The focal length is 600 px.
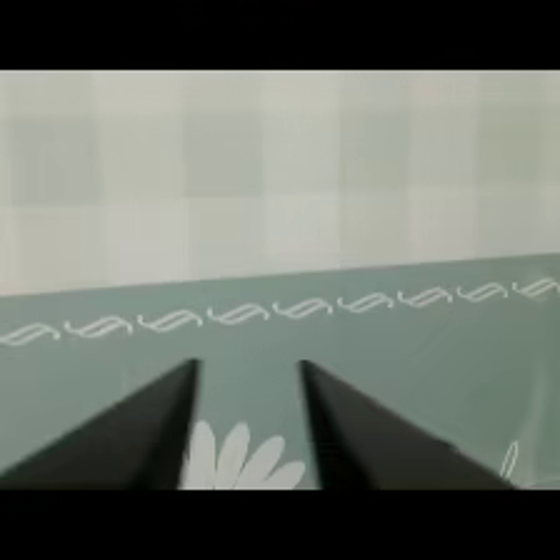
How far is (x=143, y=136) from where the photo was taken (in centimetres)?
28.4

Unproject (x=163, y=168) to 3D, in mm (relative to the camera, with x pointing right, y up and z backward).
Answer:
(-47, 58, -289)

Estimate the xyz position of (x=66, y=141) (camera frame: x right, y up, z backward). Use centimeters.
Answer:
(-9.0, 6.9, -27.7)

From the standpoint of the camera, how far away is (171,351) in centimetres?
30.5

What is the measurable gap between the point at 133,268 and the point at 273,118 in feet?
0.332

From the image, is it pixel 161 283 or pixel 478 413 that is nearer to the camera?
pixel 161 283

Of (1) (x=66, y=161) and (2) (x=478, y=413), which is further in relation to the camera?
(2) (x=478, y=413)

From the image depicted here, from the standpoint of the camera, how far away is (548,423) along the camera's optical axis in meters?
0.363

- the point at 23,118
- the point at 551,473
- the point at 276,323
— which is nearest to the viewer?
the point at 23,118

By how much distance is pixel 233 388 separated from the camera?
31.6cm

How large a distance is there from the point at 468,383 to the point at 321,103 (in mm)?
179

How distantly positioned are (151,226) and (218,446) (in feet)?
0.397

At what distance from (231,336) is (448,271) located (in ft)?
0.414

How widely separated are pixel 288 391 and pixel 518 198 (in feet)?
0.547

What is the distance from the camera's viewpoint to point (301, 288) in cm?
31.5

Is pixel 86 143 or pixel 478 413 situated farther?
pixel 478 413

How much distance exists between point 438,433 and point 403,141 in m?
0.167

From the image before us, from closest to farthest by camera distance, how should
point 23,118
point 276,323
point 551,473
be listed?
point 23,118
point 276,323
point 551,473

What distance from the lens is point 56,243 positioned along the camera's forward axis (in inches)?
11.18

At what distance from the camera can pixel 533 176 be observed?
0.334 meters

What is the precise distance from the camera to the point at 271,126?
0.297 metres

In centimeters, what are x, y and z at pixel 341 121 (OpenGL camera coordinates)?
(4.1, 8.6, -30.4)

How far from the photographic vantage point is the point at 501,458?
35.9cm
